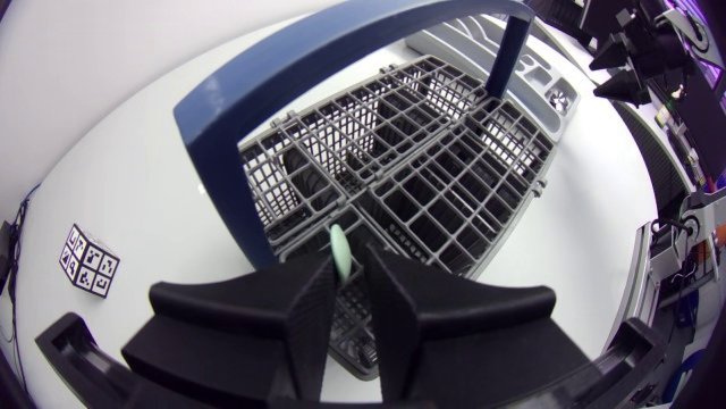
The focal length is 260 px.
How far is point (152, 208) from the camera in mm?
254

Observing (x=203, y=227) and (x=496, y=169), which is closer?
(x=496, y=169)

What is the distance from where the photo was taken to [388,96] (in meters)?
0.180

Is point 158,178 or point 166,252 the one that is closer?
point 166,252

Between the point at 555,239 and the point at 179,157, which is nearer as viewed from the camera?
the point at 555,239

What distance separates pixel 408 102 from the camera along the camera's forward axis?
0.575ft

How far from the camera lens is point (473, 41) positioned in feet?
1.274

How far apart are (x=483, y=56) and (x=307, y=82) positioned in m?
0.476

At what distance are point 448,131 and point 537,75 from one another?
1.500ft

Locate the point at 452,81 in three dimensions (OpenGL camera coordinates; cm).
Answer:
(8.5, 8.8, -19.4)

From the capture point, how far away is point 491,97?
0.184m

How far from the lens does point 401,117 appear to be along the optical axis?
0.550 feet

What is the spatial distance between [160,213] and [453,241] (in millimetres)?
316

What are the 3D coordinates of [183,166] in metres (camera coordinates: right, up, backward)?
(-0.225, 0.025, -0.289)

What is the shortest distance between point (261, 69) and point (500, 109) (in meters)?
0.198

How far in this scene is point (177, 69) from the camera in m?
0.424

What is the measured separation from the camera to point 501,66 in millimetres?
161

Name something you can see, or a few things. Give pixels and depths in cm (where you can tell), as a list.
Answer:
- small printed marker cube (87, 260)
- basket (455, 194): 14.1 cm
- pale green utensil handle (339, 247)
